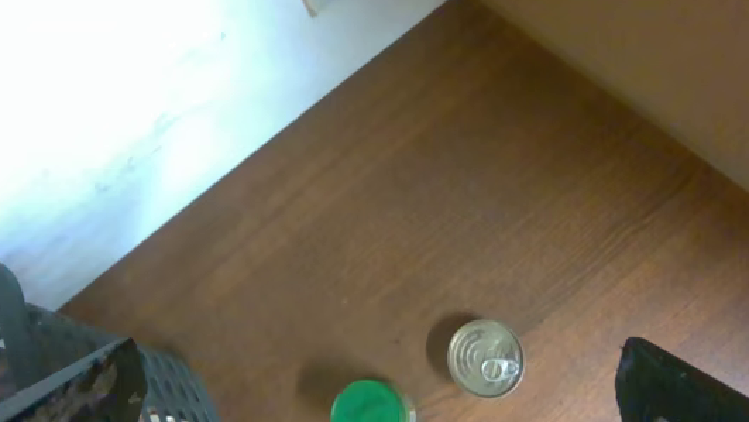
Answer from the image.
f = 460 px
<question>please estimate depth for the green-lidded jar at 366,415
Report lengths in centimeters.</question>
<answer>41.2 cm.</answer>
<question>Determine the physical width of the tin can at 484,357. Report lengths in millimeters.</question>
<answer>75 mm.</answer>
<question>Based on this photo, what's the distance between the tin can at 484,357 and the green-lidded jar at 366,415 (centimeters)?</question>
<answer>13.1 cm.</answer>
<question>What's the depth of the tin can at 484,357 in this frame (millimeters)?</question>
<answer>457 mm.</answer>
